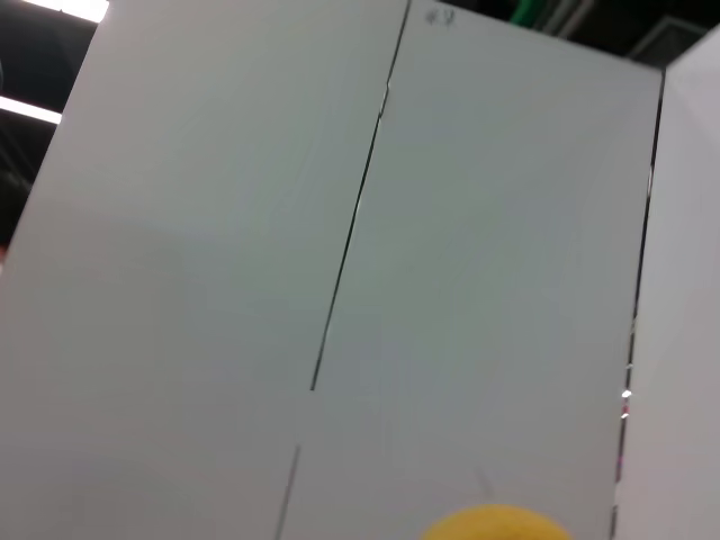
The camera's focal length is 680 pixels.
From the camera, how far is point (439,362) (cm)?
83.2 cm
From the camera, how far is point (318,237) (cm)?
84.9 cm
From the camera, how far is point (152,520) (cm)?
75.0 cm
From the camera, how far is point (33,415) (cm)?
75.9 cm
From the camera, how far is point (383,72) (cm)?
90.9 cm
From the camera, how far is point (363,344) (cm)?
82.6 cm
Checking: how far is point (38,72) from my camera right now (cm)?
279.7 cm
